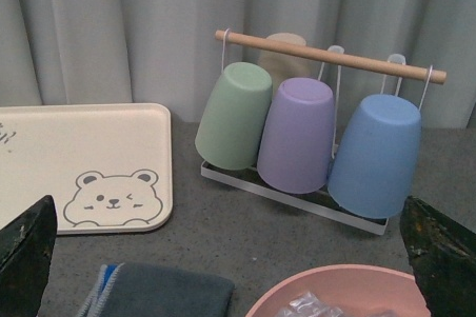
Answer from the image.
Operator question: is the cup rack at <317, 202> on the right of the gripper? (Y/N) Y
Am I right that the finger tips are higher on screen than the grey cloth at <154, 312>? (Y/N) Y
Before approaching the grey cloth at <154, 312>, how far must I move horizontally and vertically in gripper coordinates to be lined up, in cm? 3.6 left; 26.5 down
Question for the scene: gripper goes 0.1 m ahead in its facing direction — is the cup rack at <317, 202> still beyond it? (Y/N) Y
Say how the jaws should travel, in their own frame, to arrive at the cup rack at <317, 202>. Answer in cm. 14.5 right; 26.6 down; 29.5 forward
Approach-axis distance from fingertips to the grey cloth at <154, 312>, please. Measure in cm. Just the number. 15.3
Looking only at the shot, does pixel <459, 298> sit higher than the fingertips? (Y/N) N
